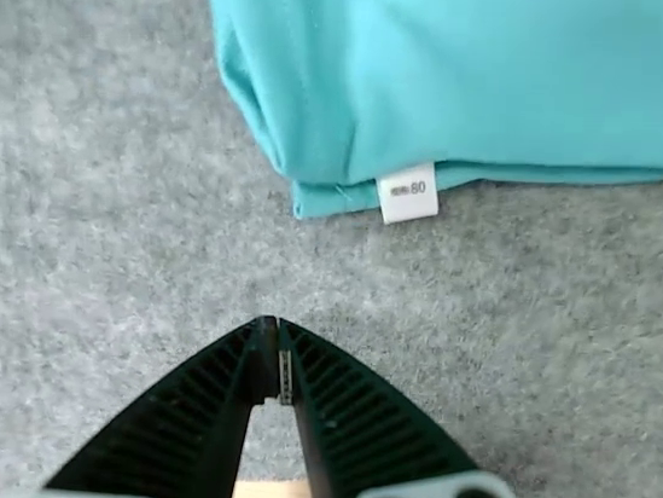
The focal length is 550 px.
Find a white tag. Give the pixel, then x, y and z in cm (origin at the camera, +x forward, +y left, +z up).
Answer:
[408,195], at (14.3, -2.0, 1.4)

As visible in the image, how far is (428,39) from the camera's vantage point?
125mm

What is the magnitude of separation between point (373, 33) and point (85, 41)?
71mm

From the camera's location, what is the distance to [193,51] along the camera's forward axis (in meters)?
0.135

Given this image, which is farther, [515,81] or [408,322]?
[408,322]

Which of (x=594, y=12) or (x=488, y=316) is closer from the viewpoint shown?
(x=594, y=12)

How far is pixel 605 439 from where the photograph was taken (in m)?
0.196

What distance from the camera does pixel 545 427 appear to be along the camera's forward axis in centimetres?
19.2

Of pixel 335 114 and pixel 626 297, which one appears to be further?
pixel 626 297

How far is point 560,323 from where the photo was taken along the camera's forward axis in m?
0.174

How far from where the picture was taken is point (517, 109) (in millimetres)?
133

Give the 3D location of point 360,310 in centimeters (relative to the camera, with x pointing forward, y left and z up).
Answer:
(16.9, -0.9, -1.9)

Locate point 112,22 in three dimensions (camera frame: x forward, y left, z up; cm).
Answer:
(13.1, 5.3, 5.5)

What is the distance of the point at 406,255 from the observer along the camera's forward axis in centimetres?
16.2

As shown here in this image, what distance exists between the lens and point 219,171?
148mm

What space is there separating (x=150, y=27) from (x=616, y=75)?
112 mm

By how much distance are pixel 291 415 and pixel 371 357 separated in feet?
0.112

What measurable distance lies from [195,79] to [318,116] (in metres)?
0.038
